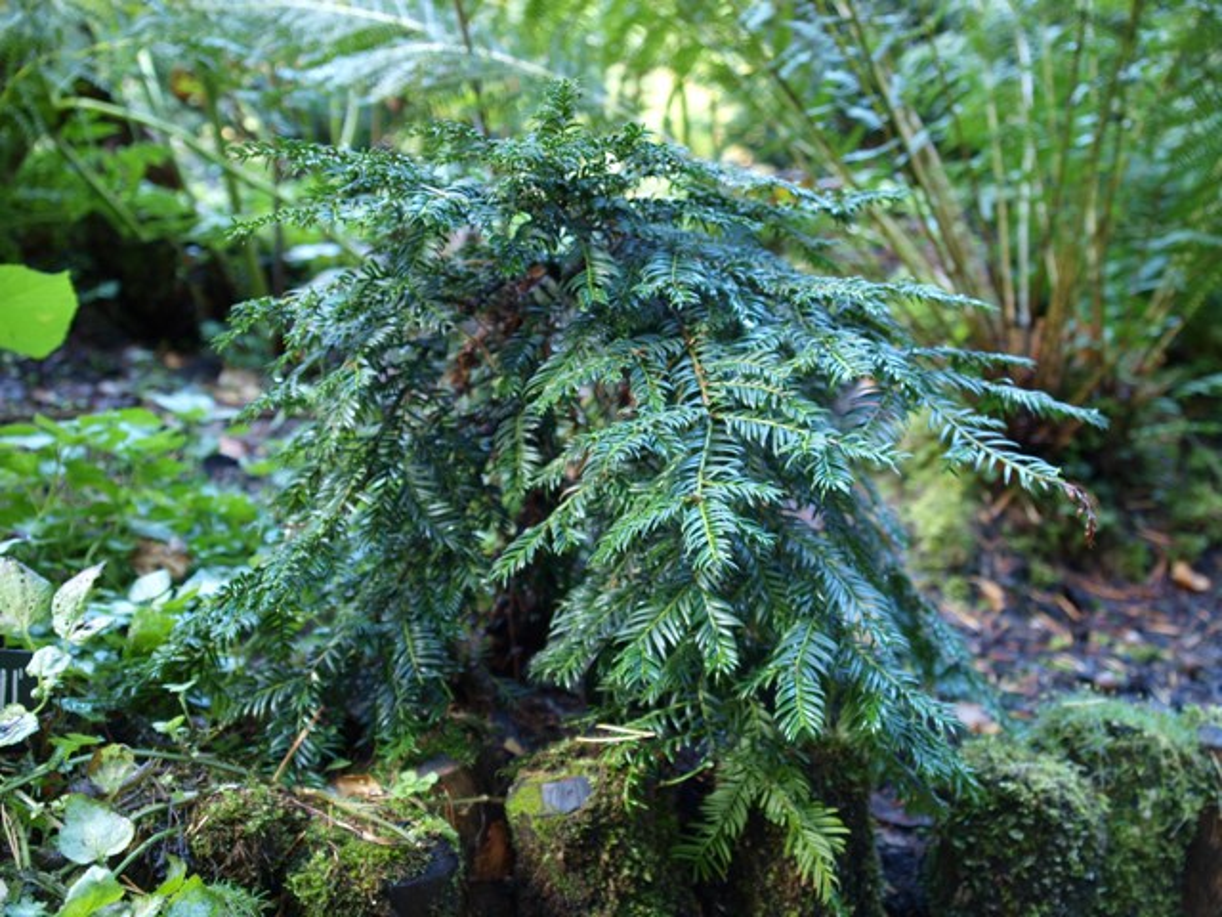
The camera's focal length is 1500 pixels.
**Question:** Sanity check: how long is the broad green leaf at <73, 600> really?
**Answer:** approx. 0.055 m

